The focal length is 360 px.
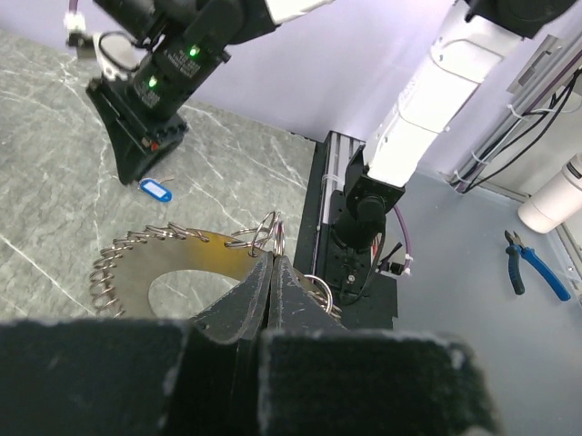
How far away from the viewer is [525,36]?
0.297 m

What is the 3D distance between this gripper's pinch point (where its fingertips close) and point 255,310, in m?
0.061

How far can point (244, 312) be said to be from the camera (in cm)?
8.6

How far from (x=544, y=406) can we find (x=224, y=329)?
58.0cm

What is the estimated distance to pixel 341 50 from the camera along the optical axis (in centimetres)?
63.6

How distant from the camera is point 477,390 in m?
0.031

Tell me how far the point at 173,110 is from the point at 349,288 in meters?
0.320

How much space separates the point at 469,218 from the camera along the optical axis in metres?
0.706

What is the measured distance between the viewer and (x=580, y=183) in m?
0.654

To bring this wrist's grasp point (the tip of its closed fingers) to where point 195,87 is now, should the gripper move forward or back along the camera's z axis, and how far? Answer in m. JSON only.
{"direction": "forward", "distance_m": 0.231}

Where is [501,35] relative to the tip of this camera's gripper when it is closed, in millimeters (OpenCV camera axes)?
(188, -177, 154)

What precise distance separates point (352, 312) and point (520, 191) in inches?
25.38

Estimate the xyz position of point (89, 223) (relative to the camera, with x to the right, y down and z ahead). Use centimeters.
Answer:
(-25.3, 0.5, 44.6)

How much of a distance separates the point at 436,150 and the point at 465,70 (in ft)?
1.463

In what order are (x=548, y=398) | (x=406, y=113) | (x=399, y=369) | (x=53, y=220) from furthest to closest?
(x=548, y=398) > (x=53, y=220) > (x=406, y=113) > (x=399, y=369)

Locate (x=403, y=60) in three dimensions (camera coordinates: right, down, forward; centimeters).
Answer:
(20.4, -28.8, 63.5)

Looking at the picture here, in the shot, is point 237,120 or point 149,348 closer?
point 149,348

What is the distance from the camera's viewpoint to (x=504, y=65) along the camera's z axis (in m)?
0.626

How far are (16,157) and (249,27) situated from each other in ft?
1.247

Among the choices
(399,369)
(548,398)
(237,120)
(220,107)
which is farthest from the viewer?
(220,107)

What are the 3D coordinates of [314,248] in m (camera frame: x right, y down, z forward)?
(0.036, 0.042, 0.534)

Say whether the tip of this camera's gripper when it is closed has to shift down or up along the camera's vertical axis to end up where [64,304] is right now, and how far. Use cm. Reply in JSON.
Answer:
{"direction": "down", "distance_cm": 7.2}

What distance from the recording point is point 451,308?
53.5cm

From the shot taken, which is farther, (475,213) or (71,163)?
(475,213)

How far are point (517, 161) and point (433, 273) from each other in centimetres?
44.9

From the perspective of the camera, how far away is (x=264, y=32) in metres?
0.325

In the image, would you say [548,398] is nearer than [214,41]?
No
